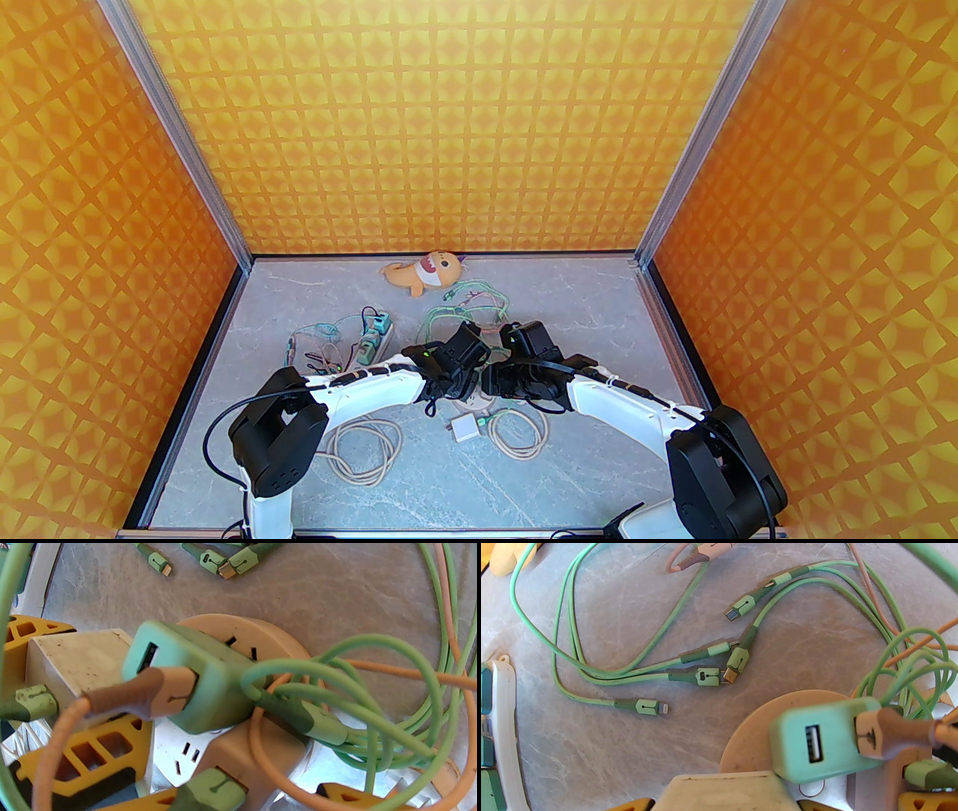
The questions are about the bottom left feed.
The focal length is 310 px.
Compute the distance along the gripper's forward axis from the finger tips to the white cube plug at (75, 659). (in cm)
3.4 cm.
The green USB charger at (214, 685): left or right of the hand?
Left.
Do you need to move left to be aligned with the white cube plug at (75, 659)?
Yes.
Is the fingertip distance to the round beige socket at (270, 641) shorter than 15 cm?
Yes.
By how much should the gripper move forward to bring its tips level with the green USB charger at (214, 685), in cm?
1.2 cm.
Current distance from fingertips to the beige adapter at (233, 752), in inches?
0.7 in.
